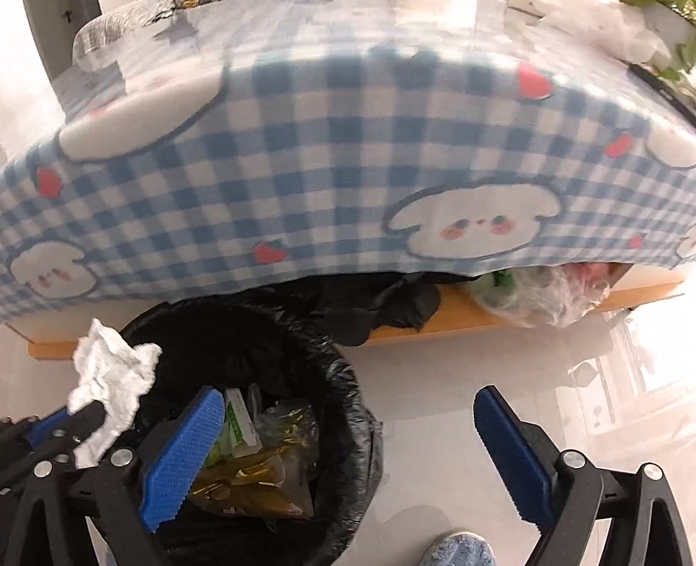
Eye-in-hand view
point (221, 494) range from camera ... 30.3 cm.
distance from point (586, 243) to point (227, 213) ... 27.2 cm.
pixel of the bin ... (344, 376)
